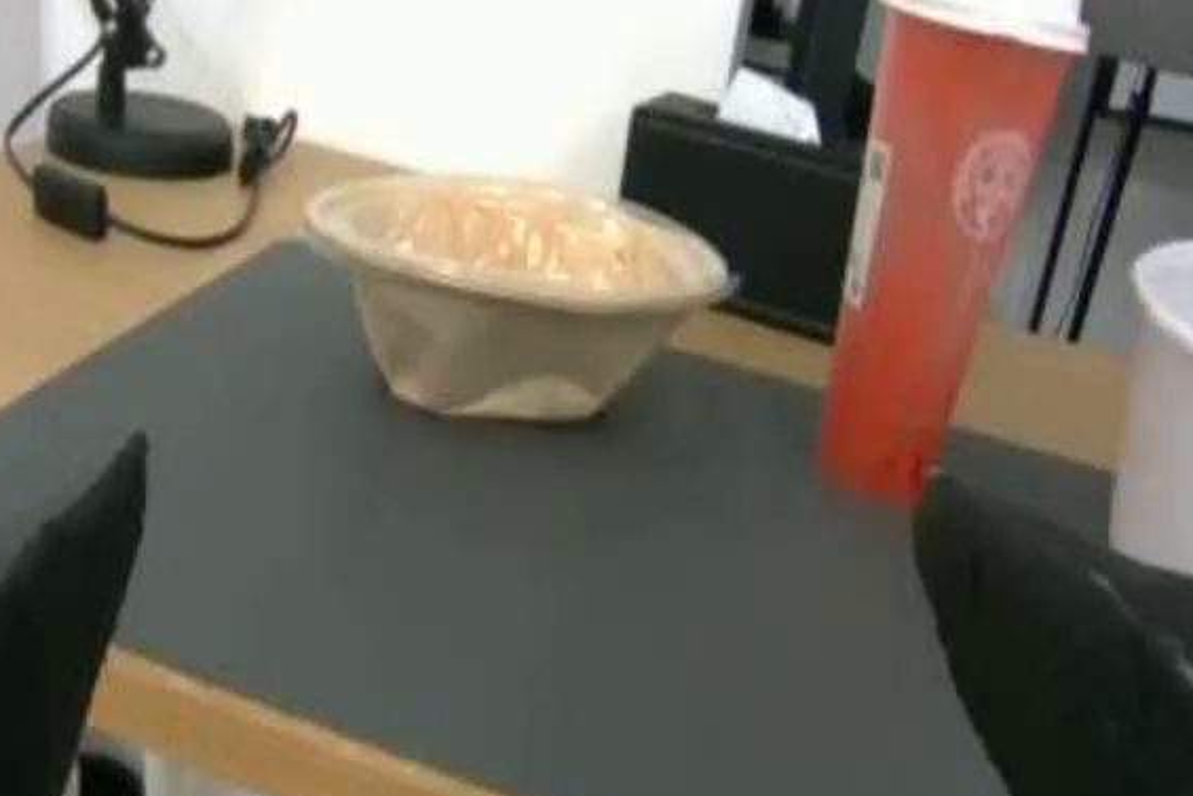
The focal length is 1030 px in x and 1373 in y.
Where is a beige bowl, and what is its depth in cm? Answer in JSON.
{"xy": [516, 298], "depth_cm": 44.1}
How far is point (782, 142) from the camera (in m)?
0.707
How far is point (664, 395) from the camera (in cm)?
57.2
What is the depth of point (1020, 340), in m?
0.813
